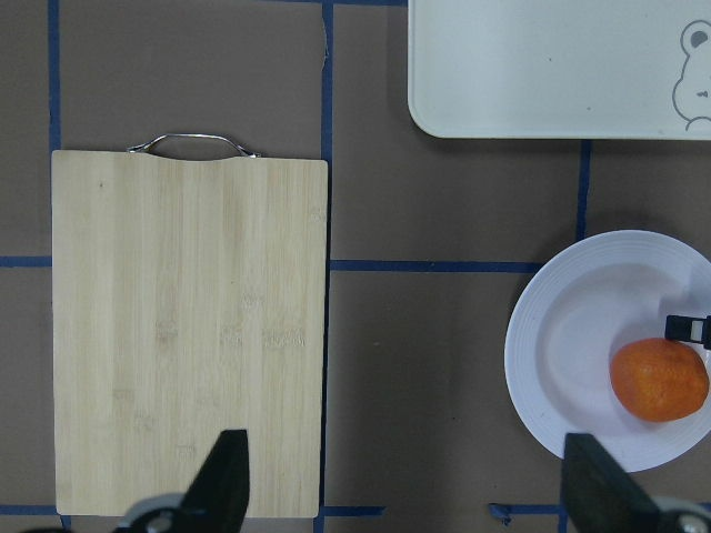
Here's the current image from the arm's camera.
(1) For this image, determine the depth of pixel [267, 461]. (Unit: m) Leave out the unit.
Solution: 0.480
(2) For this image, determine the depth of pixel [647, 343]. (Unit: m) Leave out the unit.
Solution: 0.461
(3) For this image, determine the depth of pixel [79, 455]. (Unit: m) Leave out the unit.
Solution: 0.474
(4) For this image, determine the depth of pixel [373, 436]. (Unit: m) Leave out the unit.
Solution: 0.494
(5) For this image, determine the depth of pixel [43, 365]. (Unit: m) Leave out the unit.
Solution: 0.476
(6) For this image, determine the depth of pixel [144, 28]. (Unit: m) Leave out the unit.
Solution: 0.456
